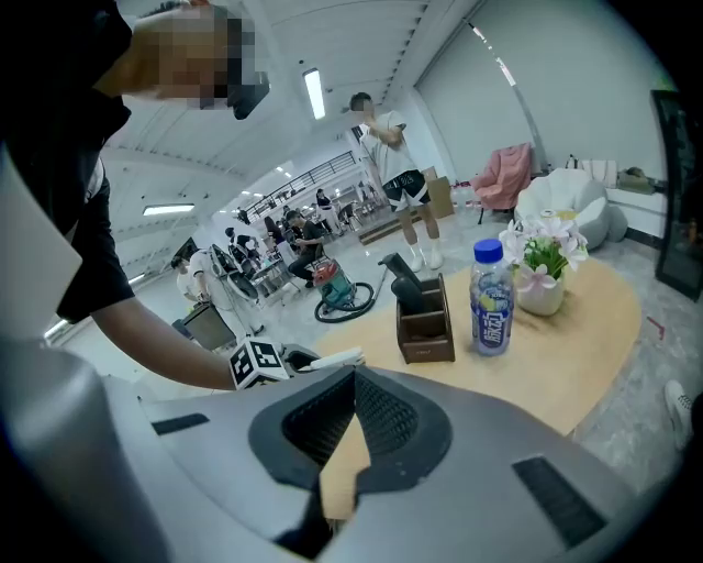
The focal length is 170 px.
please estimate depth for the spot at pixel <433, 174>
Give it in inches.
108.5 in
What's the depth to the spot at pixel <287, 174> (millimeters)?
3846 mm
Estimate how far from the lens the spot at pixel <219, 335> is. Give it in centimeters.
204.8 cm
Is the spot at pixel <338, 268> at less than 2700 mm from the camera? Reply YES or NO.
YES
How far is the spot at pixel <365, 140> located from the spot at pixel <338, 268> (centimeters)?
120.7 cm
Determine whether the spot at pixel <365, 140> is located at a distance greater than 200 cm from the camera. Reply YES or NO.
NO
